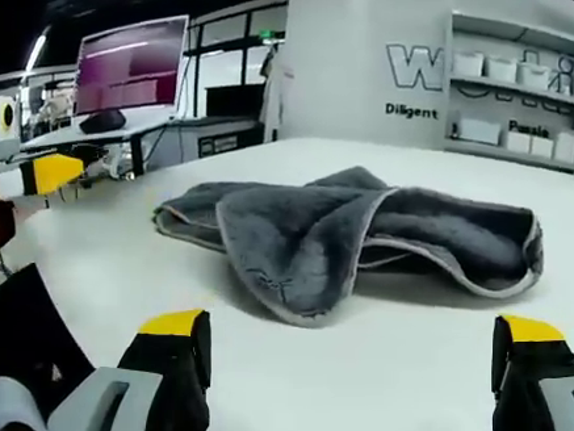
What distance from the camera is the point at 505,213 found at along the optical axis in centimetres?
19.9

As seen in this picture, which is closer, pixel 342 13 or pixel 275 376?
pixel 275 376

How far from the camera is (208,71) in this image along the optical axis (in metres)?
4.02

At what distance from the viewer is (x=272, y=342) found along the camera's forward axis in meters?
0.18

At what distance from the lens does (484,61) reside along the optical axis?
163.0 centimetres

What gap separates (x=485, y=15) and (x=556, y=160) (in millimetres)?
1417

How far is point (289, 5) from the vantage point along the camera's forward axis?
2.43 metres

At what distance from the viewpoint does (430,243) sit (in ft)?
0.68

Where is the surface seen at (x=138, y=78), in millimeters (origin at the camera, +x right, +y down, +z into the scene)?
(-380, -311, 546)

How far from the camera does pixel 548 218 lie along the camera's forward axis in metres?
0.33

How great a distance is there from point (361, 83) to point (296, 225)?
9.061 ft

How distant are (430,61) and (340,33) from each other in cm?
94.9

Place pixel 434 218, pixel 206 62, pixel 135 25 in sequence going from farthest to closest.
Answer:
1. pixel 206 62
2. pixel 135 25
3. pixel 434 218

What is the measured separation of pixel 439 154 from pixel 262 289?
0.98m

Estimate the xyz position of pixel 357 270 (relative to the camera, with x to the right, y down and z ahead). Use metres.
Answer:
(0.066, 0.053, 0.255)

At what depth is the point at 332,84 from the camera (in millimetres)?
2555

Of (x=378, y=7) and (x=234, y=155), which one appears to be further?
(x=378, y=7)

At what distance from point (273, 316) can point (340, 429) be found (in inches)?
4.06

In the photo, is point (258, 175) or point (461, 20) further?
point (461, 20)

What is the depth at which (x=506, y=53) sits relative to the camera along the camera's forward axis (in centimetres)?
171.2

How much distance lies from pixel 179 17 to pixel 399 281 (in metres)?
0.70

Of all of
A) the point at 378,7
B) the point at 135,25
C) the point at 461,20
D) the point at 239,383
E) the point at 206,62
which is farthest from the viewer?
the point at 206,62

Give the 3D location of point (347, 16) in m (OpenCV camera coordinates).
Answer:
(0.508, -1.984, 2.213)
